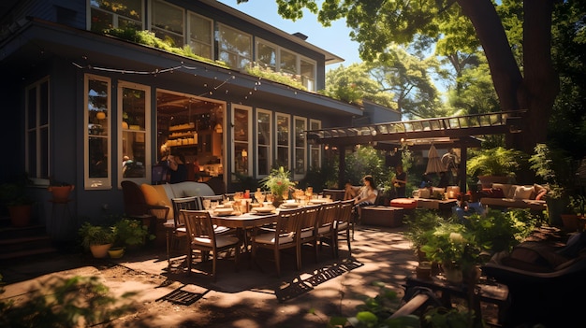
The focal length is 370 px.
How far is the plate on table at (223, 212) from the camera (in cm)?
555.5
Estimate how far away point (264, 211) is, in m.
5.848
